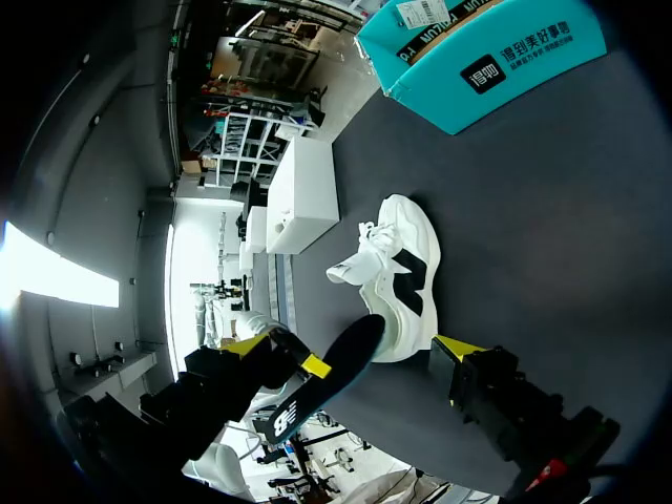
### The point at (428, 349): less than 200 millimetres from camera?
No.

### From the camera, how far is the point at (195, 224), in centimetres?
Roughly 400.2 centimetres.

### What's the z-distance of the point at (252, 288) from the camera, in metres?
Roughly 2.338 metres.

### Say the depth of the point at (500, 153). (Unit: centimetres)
Roughly 24.5 centimetres.

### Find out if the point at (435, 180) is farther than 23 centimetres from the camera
Yes.

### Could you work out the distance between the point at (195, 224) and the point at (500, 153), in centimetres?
Roughly 531.6 centimetres.

